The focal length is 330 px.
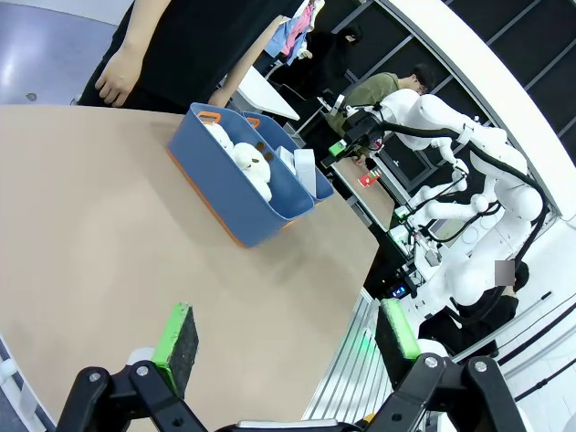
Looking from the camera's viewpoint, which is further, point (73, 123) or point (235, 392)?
point (73, 123)

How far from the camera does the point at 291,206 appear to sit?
0.71 m

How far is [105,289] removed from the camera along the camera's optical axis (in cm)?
31.4

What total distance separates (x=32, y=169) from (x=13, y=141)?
0.06 metres

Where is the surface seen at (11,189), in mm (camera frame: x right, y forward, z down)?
(-316, 282, -32)

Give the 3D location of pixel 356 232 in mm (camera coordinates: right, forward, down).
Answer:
(231, 1100, 55)

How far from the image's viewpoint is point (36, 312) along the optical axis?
235 mm

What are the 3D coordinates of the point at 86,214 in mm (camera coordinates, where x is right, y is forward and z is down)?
(-247, 355, -3)

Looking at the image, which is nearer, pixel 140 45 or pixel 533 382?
pixel 140 45

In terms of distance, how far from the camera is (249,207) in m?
0.53

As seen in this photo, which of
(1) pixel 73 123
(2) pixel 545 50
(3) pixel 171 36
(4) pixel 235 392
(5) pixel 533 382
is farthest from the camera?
(2) pixel 545 50

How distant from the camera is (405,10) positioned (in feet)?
12.31

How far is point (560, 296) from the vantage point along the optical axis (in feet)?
7.65

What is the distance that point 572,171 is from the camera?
10.002ft

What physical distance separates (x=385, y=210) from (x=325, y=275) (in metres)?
1.91

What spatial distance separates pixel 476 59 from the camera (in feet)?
11.31

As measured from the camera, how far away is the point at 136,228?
40.8 centimetres

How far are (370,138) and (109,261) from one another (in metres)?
0.67

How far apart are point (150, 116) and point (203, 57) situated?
0.22m

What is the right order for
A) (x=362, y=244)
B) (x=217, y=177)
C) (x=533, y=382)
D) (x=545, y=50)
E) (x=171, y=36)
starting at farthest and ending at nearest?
1. (x=545, y=50)
2. (x=533, y=382)
3. (x=362, y=244)
4. (x=171, y=36)
5. (x=217, y=177)

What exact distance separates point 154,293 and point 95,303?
0.08 m

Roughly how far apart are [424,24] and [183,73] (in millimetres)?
4261

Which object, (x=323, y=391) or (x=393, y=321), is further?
(x=323, y=391)
